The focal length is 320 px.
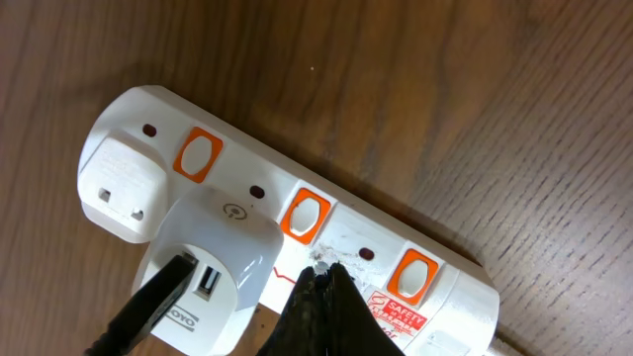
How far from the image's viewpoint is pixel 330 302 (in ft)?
0.241

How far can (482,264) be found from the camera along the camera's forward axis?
0.513 ft

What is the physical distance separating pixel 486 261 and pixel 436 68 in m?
0.095

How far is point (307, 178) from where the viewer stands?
14.5 cm

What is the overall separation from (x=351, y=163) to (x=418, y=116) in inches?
1.45

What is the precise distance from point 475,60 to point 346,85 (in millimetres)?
53

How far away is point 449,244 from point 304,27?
0.122 m

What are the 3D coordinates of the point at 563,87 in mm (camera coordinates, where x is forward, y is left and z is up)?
(128, -101, 36)

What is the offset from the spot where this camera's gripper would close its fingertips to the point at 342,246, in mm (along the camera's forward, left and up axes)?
(44, -13, 5)

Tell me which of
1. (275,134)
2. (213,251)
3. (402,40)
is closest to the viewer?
(213,251)

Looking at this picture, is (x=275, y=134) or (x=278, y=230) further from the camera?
(x=275, y=134)

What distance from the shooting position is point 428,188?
0.492 ft

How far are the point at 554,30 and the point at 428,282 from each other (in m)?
0.112

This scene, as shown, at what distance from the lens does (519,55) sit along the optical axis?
0.417 feet

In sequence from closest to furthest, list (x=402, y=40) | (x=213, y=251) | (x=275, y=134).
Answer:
(x=213, y=251) < (x=402, y=40) < (x=275, y=134)

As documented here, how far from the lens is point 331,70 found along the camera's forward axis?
142mm

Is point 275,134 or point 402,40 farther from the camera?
point 275,134

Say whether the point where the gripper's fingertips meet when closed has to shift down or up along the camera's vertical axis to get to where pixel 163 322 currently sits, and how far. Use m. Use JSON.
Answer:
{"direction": "down", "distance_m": 0.023}

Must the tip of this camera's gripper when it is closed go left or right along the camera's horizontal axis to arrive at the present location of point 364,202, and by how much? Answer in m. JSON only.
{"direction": "right", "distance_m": 0.024}

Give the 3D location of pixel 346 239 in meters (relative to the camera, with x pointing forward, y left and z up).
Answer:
(0.138, -0.014, -0.027)

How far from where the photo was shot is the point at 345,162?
0.153m

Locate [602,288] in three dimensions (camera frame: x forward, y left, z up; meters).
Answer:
(0.149, -0.136, -0.052)

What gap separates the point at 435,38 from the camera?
0.131 metres

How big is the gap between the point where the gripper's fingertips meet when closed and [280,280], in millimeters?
58

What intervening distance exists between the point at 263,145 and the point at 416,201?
3.04 inches

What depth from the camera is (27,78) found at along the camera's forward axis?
0.170 metres
